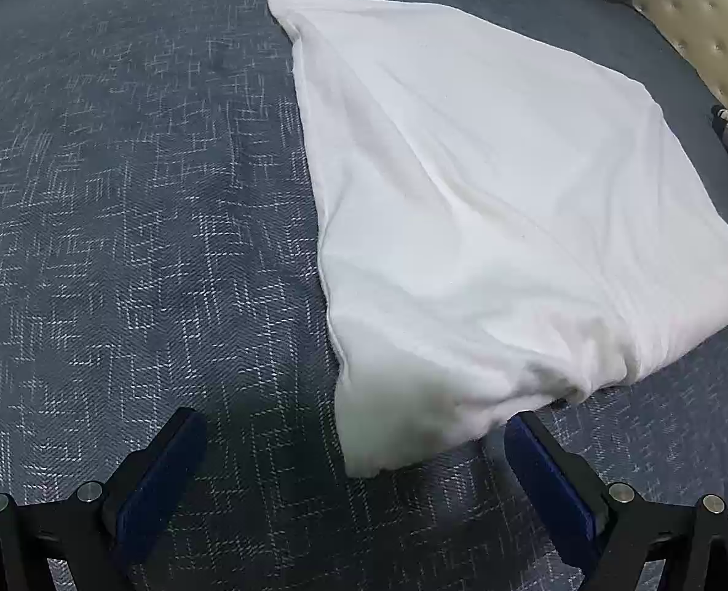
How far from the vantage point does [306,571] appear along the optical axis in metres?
0.10

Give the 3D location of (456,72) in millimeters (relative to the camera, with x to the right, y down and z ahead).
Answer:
(60, -142, 210)

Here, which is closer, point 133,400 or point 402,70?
point 133,400

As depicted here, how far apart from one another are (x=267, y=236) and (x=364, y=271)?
41 millimetres

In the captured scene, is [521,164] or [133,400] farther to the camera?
[521,164]

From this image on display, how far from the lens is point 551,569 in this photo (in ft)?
0.37

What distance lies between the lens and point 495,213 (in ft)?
0.51

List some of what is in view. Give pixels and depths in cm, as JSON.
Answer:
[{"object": "white garment", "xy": [476, 177], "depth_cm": 16.9}, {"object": "blue patterned bedspread", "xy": [77, 188], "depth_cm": 12.5}]

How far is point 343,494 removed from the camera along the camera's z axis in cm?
11.3

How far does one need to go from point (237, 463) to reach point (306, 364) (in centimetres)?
4.1

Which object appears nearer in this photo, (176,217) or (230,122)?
(176,217)

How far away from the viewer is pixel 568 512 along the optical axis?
68mm

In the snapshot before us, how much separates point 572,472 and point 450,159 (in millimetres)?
140

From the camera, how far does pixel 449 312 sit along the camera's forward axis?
131 mm

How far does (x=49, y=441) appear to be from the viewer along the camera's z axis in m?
0.09

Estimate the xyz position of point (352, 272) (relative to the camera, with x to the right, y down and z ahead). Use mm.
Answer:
(-4, -8, 135)

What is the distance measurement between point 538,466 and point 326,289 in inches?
3.46

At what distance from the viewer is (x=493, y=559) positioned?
0.11 m
